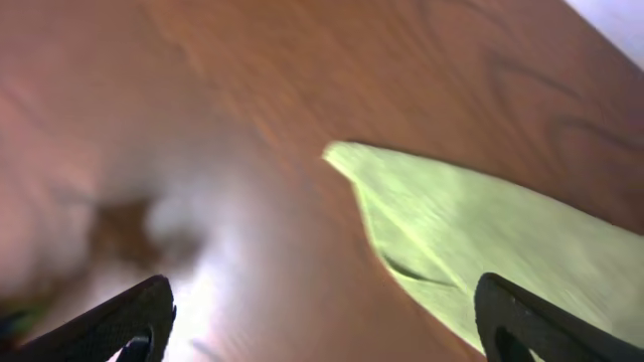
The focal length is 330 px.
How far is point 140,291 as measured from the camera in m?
0.080

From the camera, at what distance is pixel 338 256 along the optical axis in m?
0.350

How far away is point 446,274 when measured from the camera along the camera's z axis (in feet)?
1.090

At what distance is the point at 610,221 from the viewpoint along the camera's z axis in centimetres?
33.2

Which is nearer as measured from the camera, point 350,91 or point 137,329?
point 137,329

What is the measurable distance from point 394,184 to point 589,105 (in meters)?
0.221

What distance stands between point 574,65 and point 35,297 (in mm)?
653

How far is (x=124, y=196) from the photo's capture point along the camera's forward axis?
0.374 metres

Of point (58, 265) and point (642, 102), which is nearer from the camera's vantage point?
point (642, 102)

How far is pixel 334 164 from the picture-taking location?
14.07 inches

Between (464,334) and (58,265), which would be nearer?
(464,334)

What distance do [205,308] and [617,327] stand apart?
42.4 centimetres

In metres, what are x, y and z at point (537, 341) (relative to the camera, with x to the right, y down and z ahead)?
(0.046, 0.034, 0.069)

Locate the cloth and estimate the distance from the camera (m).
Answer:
(483,250), 0.339 m

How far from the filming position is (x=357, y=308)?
345 millimetres

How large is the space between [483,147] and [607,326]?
0.707 ft

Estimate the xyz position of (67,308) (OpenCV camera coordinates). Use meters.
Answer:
(-0.287, 0.147, 0.369)

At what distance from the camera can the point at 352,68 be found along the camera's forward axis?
36.4cm
